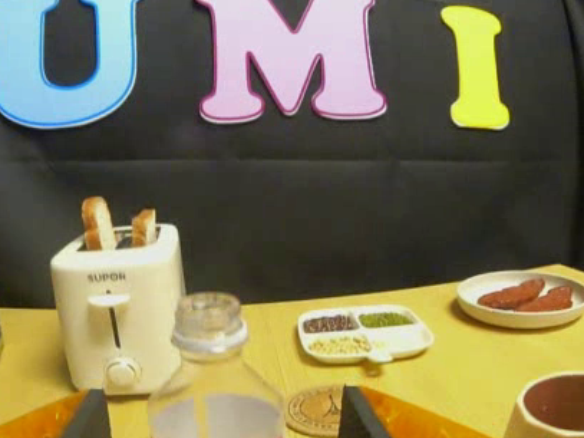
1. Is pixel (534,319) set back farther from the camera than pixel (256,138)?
No
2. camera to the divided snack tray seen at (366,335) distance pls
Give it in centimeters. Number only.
54.6
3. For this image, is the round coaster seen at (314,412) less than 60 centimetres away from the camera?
Yes
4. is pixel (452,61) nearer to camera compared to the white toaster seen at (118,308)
No
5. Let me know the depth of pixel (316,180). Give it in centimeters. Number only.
81.6
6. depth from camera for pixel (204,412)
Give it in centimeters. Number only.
17.2
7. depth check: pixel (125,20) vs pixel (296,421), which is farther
pixel (125,20)
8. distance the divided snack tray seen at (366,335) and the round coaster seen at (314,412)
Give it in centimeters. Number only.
17.1
